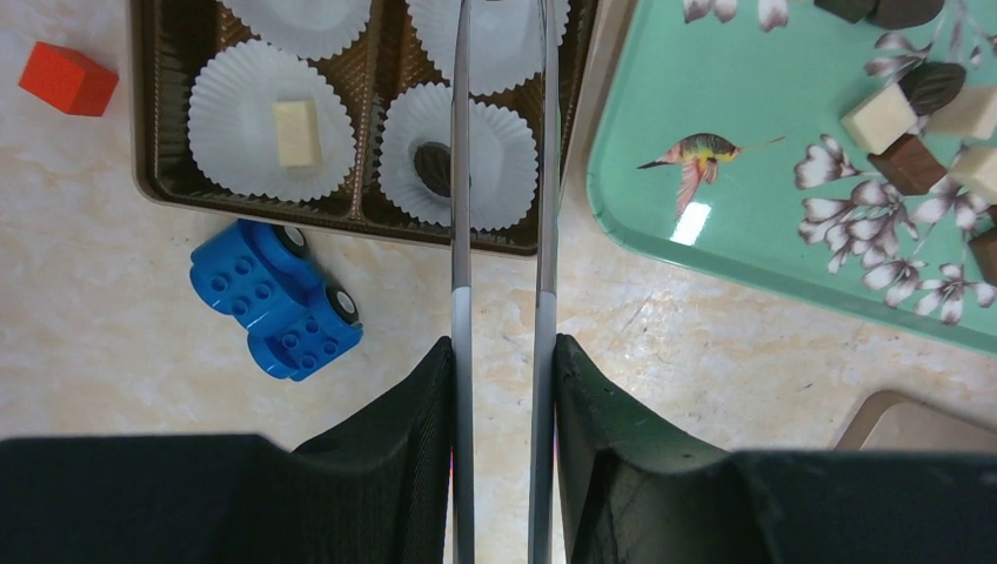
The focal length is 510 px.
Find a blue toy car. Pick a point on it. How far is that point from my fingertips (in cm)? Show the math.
Where the fingertips would meet: pixel (507, 348), depth ≈ 14.9 cm
Blue toy car: pixel (258, 281), depth ≈ 26.8 cm
Forward = object depth − fingertip depth = 26.8 − 14.9 = 11.9 cm
Right of the fingertips ≈ -13.2 cm
Down from the fingertips ≈ -2.0 cm
Straight-line distance = √(forward² + right² + down²) = √(11.9² + (-13.2)² + (-2.0)²) = 17.9 cm
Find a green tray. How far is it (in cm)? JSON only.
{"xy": [756, 76], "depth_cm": 28.2}
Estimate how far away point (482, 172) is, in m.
0.29
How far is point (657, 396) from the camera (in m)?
0.34
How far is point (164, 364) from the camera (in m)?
0.32
